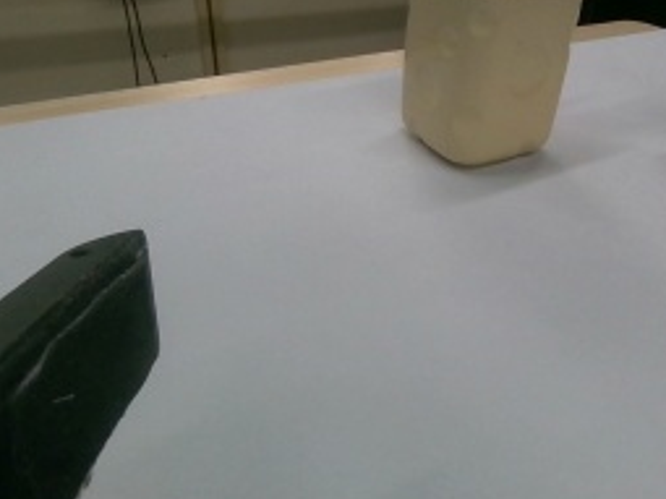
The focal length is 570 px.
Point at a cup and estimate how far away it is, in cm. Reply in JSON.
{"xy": [489, 35], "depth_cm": 30.2}
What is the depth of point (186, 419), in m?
0.199
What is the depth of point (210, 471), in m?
0.183
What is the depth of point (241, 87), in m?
0.511
